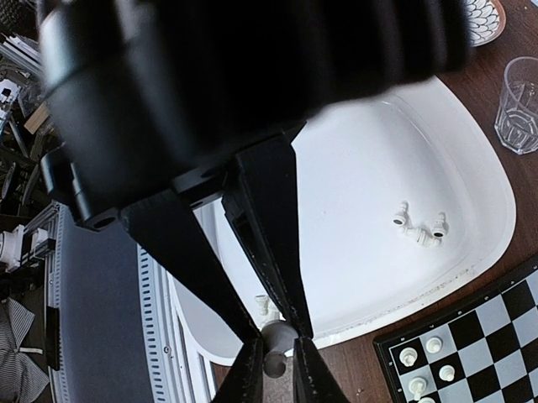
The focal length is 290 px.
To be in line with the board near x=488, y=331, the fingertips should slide 8.2 inches to the right.
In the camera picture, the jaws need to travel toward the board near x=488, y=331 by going down.
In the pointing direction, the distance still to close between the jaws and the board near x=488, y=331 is 2.9 inches.
